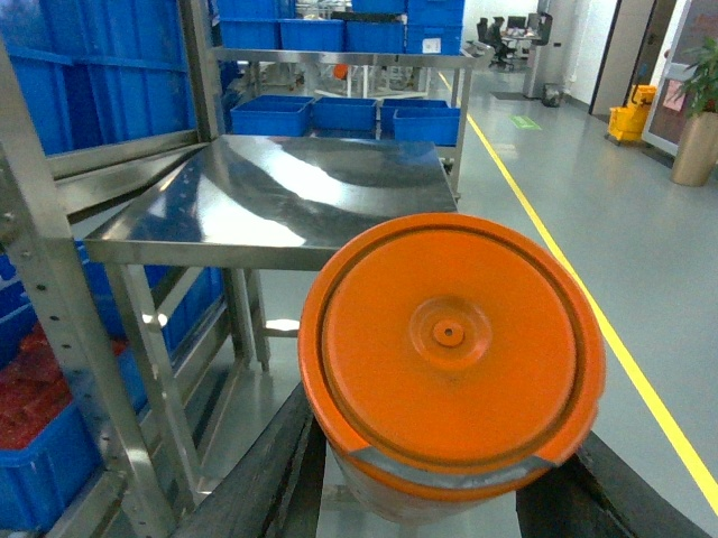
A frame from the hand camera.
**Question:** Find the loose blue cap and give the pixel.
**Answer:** Not found.

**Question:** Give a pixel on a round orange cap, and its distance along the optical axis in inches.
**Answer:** x=449, y=349, 2.6 in

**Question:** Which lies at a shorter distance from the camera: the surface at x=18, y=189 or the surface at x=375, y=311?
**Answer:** The surface at x=375, y=311.

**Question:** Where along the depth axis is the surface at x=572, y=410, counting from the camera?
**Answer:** 2.5 in.

